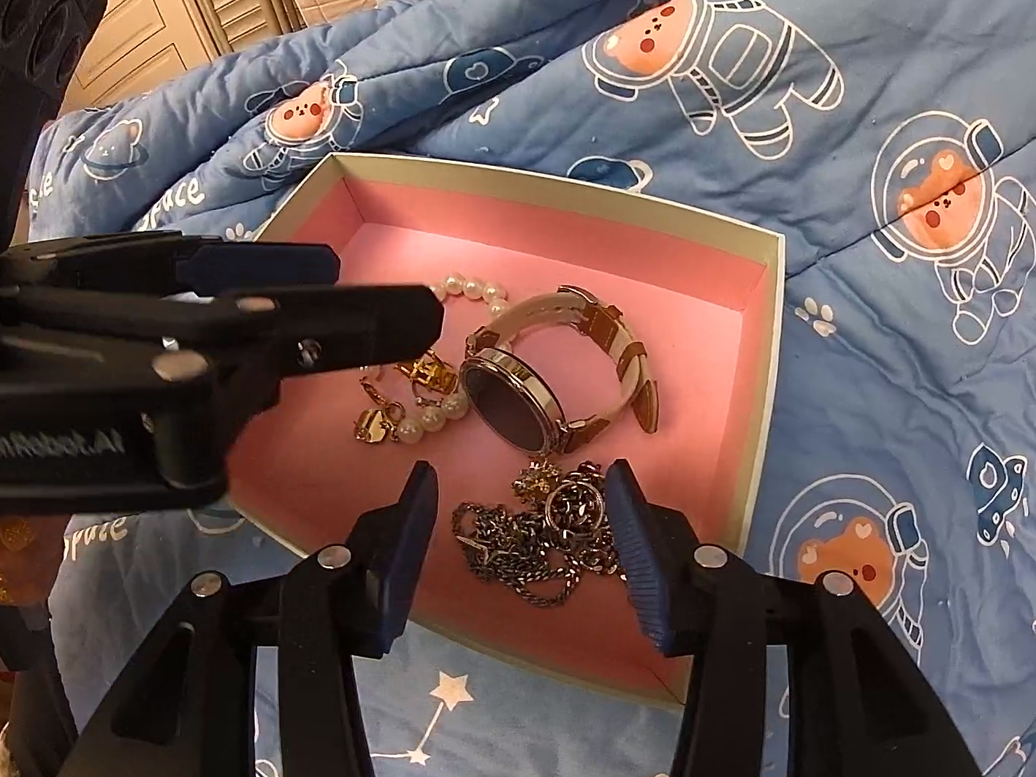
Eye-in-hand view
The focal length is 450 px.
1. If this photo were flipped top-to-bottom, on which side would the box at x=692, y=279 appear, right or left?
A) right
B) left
A) right
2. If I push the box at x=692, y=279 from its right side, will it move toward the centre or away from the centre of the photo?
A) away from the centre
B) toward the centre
B) toward the centre
